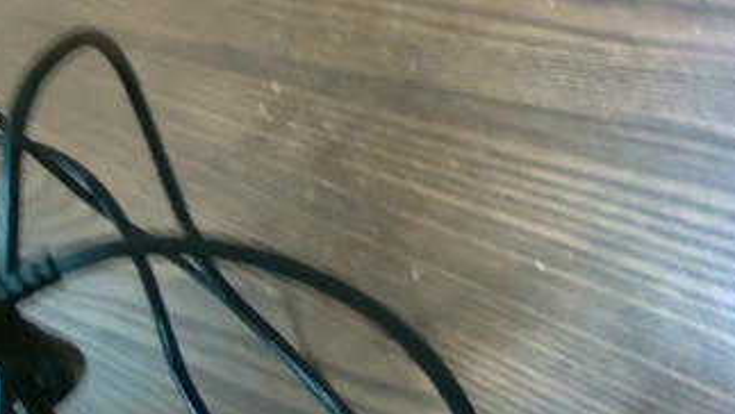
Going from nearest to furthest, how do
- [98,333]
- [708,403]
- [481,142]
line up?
[708,403] < [481,142] < [98,333]

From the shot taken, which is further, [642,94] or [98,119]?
[98,119]

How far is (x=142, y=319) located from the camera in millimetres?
345

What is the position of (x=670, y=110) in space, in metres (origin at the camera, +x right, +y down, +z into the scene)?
(0.076, -0.025, 0.206)

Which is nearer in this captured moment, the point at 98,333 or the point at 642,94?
the point at 642,94

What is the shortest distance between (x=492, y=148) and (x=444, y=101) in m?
0.024

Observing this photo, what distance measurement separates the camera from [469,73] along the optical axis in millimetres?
244

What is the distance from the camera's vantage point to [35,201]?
16.63 inches

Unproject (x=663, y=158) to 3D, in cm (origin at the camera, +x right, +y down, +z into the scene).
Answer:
(7.4, -1.2, 20.7)

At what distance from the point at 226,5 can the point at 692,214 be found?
208 millimetres

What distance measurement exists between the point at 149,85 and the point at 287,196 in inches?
4.54

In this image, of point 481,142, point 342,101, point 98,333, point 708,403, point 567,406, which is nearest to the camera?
point 708,403

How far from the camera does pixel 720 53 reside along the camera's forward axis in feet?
0.657

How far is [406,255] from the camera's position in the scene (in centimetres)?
25.3

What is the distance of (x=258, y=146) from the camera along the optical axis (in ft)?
0.993

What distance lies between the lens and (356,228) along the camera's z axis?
0.877 feet

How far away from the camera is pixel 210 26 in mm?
328

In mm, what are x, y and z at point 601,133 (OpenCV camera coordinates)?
(62, -20, 217)

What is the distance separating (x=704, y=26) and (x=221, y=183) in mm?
187

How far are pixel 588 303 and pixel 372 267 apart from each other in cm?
7.5

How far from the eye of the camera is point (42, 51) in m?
0.433

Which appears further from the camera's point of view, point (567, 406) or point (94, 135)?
point (94, 135)

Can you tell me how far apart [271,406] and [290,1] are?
0.529 ft
